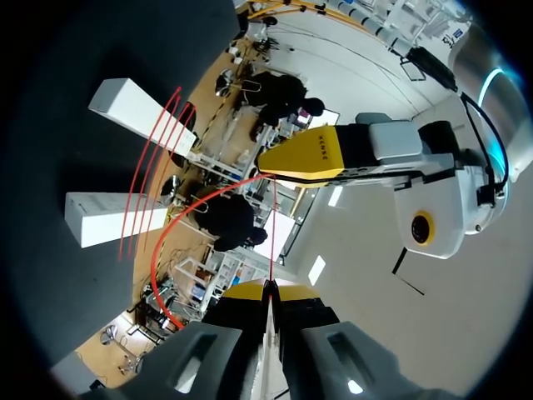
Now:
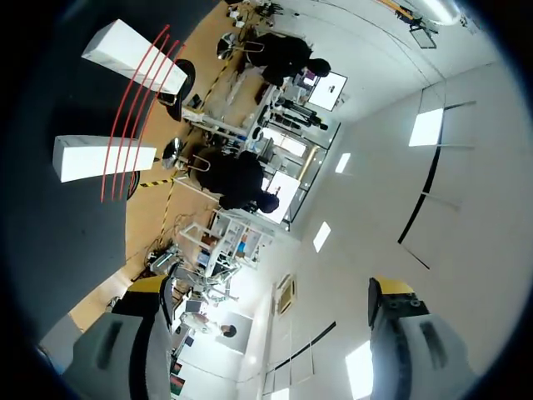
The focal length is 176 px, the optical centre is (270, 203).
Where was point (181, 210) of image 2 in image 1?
[176, 245]
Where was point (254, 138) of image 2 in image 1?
[250, 179]
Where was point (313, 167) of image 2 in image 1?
[306, 200]
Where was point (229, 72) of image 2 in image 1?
[226, 109]
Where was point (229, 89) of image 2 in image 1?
[226, 127]
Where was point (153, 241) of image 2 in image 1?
[149, 274]
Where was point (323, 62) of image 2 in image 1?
[318, 102]
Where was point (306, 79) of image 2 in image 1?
[299, 117]
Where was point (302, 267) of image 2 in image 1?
hidden
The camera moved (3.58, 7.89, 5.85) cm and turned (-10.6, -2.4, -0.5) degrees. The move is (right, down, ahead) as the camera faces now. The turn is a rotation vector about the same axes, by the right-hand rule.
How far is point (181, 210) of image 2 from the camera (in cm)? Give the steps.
In image 1: (176, 245)
Lens distortion: too large to triangulate
Depth ≈ 255.8 cm
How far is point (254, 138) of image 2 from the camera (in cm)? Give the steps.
In image 1: (250, 179)
Lens distortion: small
Without the rotation = (250, 179) rotated by (10.6, 2.4, 0.5) degrees = (257, 145)
Disparity in y = 145 − 138 = 7 px, too small to triangulate
Depth ≈ 177.8 cm
